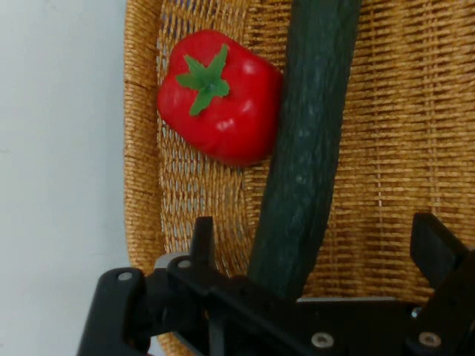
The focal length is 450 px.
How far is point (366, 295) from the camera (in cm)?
25.9
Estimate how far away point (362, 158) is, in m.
0.266
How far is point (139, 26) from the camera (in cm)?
28.3
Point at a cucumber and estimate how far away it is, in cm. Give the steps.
Pixel: (323, 25)
Opposite edges: (277, 141), (338, 151)
Apparent span = sqrt((338 - 277)^2 + (151 - 141)^2) = 62 px
Actual span: about 3.1 cm
Depth = focal length * actual span / apparent span = 450 * 3.1 / 62 = 22.5 cm
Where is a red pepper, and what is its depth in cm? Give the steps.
Pixel: (220, 90)
Opposite edges: (195, 146), (250, 52)
Apparent span = sqrt((250 - 195)^2 + (146 - 52)^2) = 109 px
Actual span: about 6.2 cm
Depth = focal length * actual span / apparent span = 450 * 6.2 / 109 = 25.6 cm
